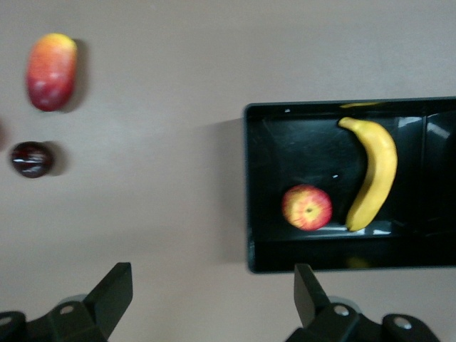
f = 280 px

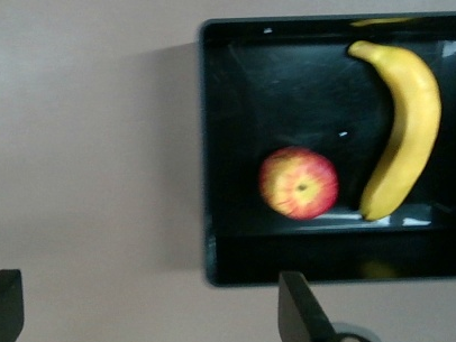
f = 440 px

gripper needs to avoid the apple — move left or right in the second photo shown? left
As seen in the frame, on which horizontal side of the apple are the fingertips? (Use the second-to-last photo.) left
